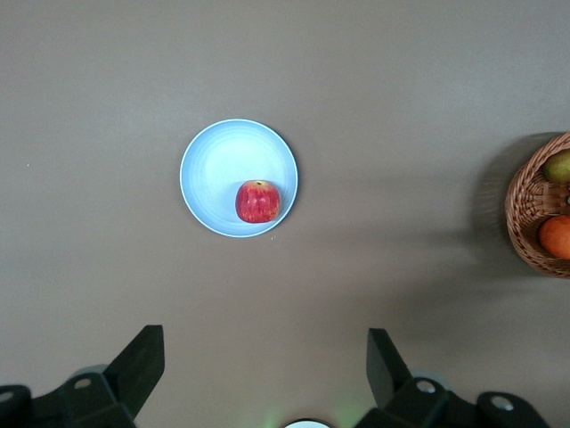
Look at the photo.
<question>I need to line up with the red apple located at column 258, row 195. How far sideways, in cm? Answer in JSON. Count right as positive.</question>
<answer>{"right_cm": -4}</answer>
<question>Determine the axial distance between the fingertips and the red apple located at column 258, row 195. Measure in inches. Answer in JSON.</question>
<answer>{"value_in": 15}</answer>
